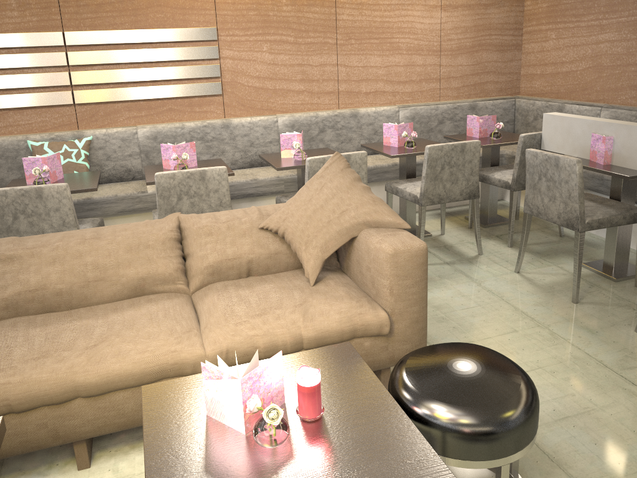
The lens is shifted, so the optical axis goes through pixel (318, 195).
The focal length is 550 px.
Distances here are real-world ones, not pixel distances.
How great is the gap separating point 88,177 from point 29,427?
186 cm

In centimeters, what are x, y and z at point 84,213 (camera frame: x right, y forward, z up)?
(-155, 363, -12)

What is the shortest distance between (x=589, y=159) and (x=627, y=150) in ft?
0.89

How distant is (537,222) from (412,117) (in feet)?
4.33

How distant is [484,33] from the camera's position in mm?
4911

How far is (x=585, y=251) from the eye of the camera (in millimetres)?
3578

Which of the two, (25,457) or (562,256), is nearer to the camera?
(25,457)

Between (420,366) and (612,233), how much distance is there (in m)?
2.13

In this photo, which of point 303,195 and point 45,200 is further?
point 45,200

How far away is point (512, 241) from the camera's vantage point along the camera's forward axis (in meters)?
3.80

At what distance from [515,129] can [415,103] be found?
0.99 meters

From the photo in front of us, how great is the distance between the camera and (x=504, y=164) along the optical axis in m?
4.60

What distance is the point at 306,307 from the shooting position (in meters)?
2.08

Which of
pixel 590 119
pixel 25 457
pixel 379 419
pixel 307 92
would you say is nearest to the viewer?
pixel 379 419

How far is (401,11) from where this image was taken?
4613 millimetres

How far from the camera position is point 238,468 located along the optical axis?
1.28 meters

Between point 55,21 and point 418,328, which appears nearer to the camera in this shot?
point 418,328

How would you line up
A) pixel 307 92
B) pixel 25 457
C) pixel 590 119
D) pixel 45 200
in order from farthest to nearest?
pixel 307 92, pixel 590 119, pixel 45 200, pixel 25 457

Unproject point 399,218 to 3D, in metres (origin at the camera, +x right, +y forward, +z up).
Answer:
(0.33, 2.24, -0.09)

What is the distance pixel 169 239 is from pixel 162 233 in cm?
4

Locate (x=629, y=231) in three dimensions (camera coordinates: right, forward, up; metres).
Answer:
(1.80, 3.17, -0.20)

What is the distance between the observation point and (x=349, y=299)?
2121 millimetres

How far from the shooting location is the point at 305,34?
4.40 m
